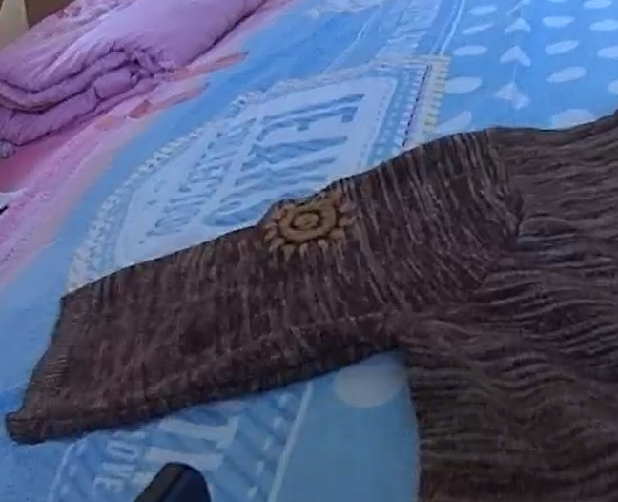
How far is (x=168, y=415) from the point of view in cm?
26.7

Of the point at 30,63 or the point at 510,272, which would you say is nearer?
the point at 510,272

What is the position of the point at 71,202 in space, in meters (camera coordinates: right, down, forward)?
(-0.264, -0.056, 0.604)

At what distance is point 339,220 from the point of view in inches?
13.12

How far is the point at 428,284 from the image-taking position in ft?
0.850

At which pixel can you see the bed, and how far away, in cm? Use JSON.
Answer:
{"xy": [542, 33], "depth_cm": 49.3}

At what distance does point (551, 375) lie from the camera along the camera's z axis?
19.1cm

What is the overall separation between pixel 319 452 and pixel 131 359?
14.3cm

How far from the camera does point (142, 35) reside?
932mm

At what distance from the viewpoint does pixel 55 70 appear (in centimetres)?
97.2

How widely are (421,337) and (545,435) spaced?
6.3 cm

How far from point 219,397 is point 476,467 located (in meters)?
0.129

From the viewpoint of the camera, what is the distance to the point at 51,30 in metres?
1.102

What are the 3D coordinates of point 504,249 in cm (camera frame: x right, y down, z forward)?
(8.9, -0.1, 25.7)

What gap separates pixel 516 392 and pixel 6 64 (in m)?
1.155

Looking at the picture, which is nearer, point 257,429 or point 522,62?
point 257,429

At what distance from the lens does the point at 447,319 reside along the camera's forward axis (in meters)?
0.238

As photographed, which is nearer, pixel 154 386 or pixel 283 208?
pixel 154 386

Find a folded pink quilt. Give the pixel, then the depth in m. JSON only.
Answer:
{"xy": [122, 52], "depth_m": 0.932}
